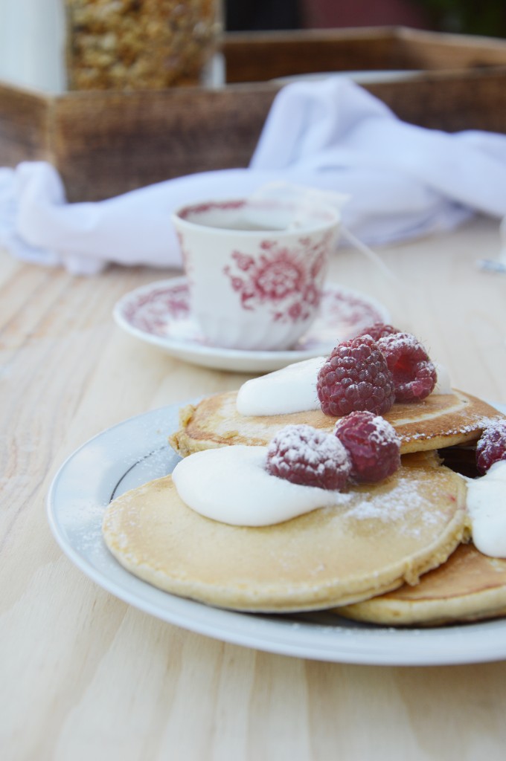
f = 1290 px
* **measured depth of the teacup at (x=255, y=268) (inches):** 23.2
* **the raspberry at (x=308, y=457) breadth (inches):** 0.7
* **longer object the whipped cream dollop at (x=298, y=389) vs the pancake at (x=295, y=545):** pancake
* **real length of the saucer at (x=190, y=345) (inches):** 5.1
* **the teacup at (x=255, y=268) physical width (inches):** 2.8
* **Distance (the whipped cream dollop at (x=298, y=389), the saucer at (x=190, y=345)) (inches):** 5.0
